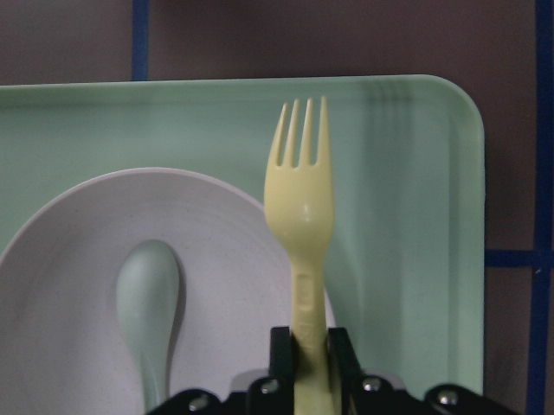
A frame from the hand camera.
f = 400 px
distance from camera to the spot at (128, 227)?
235 millimeters
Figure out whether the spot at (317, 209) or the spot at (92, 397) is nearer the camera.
the spot at (317, 209)
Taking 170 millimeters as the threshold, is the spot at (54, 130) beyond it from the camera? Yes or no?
yes
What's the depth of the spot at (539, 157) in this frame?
225 millimeters
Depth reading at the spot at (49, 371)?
237 millimeters
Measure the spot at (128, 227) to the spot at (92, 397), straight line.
104 millimeters
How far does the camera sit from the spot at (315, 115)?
225 millimeters
